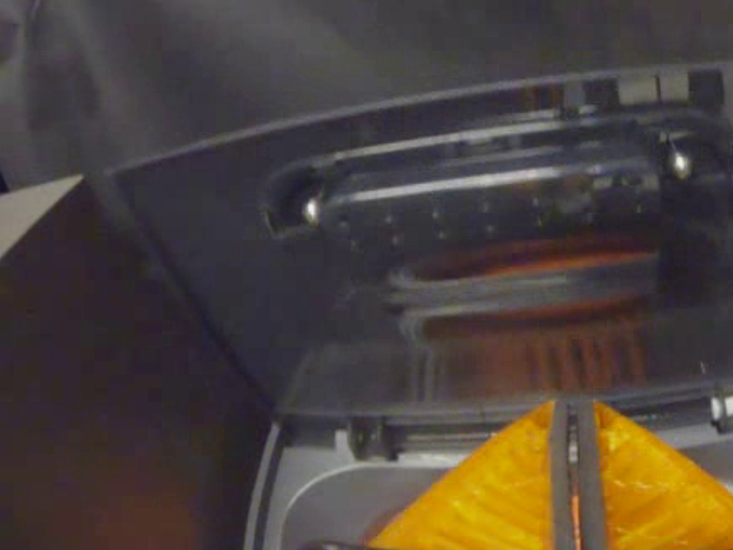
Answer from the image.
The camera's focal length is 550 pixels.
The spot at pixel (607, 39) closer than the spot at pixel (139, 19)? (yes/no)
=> Yes
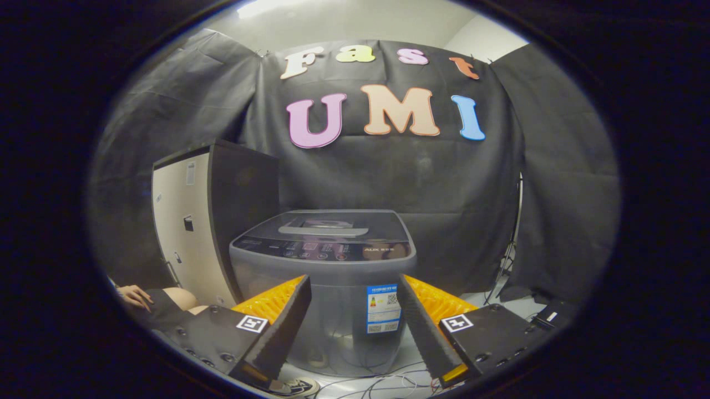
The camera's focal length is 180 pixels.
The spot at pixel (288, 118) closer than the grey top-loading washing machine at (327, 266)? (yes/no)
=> No
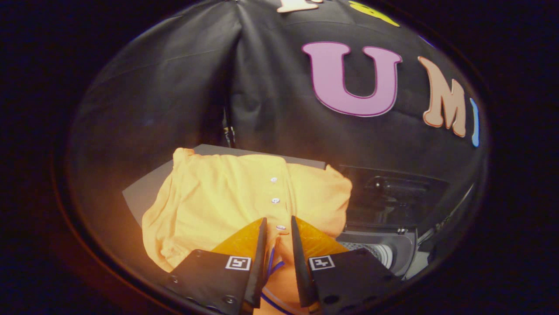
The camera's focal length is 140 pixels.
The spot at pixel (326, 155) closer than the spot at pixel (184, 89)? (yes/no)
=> No
